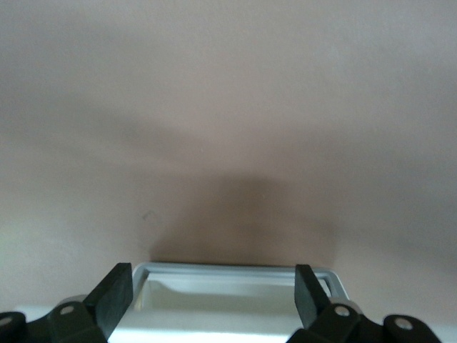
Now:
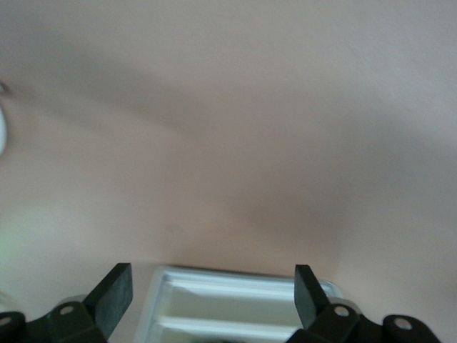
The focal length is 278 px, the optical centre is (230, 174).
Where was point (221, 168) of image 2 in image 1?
[188, 137]
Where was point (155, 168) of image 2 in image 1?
[118, 143]
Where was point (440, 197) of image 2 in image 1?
[438, 152]
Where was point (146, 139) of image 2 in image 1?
[106, 110]
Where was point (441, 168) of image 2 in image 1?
[432, 115]
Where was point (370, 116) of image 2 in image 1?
[342, 59]
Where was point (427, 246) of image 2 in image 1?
[434, 215]
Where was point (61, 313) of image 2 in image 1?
on the gripper
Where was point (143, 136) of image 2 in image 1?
[102, 107]
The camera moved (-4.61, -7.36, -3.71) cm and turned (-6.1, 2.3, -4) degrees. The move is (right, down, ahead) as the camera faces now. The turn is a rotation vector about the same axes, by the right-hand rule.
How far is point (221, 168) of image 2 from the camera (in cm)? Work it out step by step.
In image 1: (188, 137)
Lens distortion: small
Corrected for the turn = (188, 137) rotated by (6.1, -2.3, 4) degrees = (179, 103)
Parallax in y = 103 − 168 = -65 px
Pixels from centre = 103 − 174 = -71 px
Depth = (focal length × move down − pixels from centre × move ahead) / parallax = (278 × (-7.36) − (-71) × (-3.71)) / (-65) = (-2046.08 − 263.41) / (-65) = -2309.49 / (-65) = 35.5 cm
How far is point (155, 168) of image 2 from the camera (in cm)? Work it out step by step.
In image 1: (118, 143)
Lens distortion: small
Corrected for the turn = (118, 143) rotated by (6.1, -2.3, 4) degrees = (106, 103)
Parallax in y = 103 − 168 = -65 px
Pixels from centre = 103 − 174 = -71 px
Depth = (focal length × move down − pixels from centre × move ahead) / parallax = (278 × (-7.36) − (-71) × (-3.71)) / (-65) = (-2046.08 − 263.41) / (-65) = -2309.49 / (-65) = 35.5 cm
